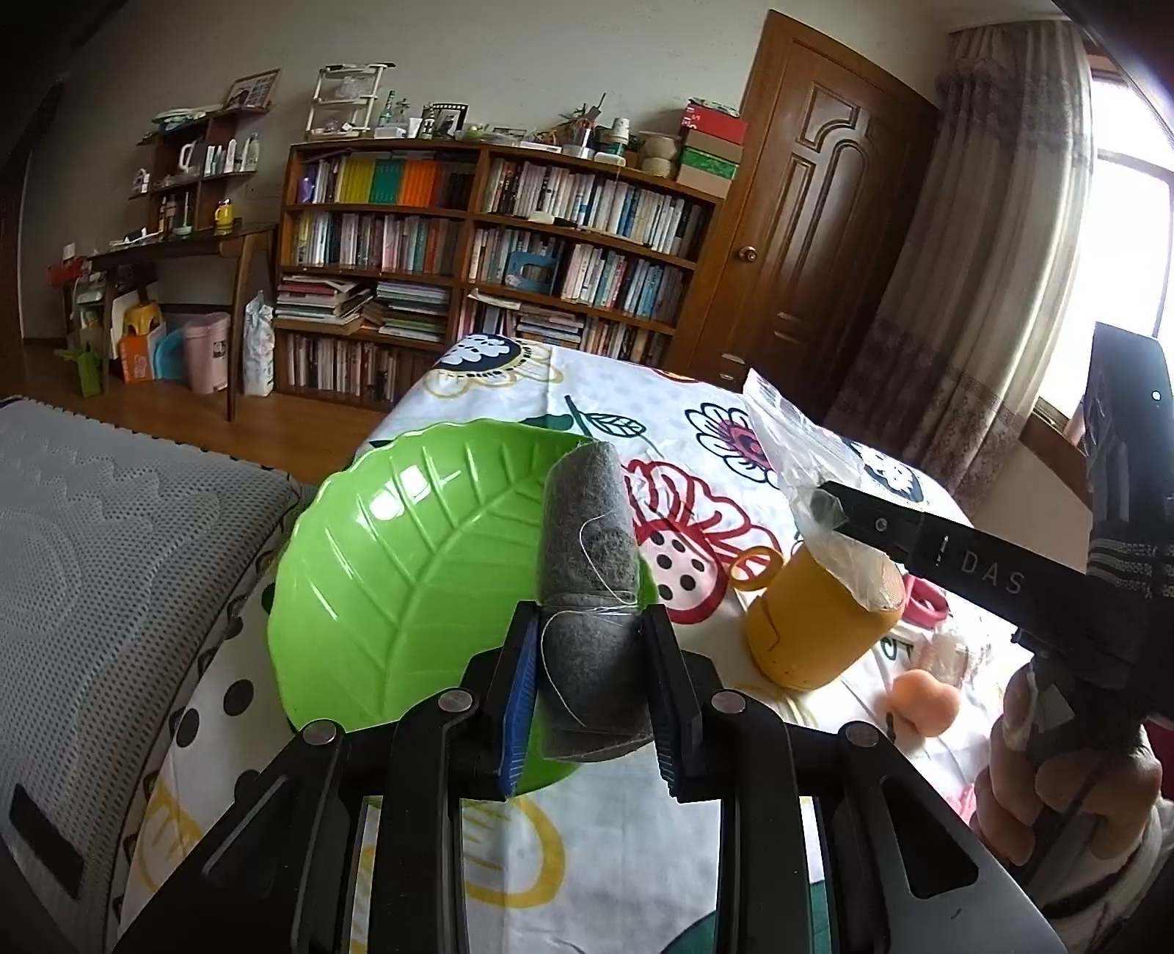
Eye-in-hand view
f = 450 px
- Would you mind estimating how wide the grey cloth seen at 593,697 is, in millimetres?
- 24 mm
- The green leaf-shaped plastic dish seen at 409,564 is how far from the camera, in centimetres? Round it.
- 23 cm
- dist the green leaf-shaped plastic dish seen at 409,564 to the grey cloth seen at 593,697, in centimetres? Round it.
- 16 cm
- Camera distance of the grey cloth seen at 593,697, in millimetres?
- 100 mm
